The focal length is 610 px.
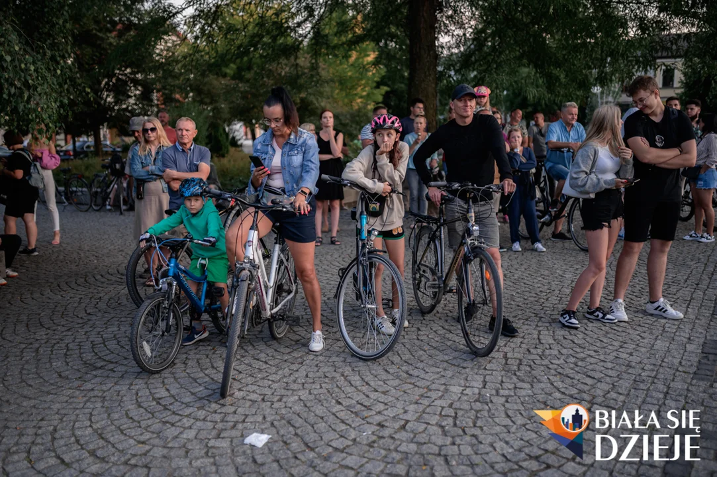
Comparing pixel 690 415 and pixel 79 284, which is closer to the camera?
pixel 690 415

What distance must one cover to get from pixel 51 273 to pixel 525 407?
6.73 meters

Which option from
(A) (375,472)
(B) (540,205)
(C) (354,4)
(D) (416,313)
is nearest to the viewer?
(A) (375,472)

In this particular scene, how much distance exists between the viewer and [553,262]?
8.20 metres

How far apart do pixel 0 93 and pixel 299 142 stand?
11.5ft

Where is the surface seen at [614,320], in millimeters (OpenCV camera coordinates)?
(2321, 747, 5559)

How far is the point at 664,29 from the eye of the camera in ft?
39.3

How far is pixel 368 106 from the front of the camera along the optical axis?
3353 centimetres

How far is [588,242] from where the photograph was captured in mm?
5441

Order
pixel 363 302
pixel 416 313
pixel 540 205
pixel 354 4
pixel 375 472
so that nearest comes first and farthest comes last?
pixel 375 472 < pixel 363 302 < pixel 416 313 < pixel 540 205 < pixel 354 4

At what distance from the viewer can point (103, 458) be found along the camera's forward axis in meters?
3.43

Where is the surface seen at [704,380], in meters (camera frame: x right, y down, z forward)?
(2.39, 0.98, 4.24)

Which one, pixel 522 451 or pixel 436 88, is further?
pixel 436 88

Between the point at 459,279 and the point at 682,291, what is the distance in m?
3.07

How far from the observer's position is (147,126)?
7.11m

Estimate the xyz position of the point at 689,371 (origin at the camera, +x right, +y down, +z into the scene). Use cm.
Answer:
(238, 95, 441)

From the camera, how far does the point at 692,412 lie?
376cm

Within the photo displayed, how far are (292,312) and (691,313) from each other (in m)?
3.76

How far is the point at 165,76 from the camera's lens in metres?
14.3

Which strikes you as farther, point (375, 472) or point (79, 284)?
point (79, 284)

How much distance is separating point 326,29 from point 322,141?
21.8 ft

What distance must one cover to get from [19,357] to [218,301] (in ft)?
5.59

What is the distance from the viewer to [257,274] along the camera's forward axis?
14.9 ft
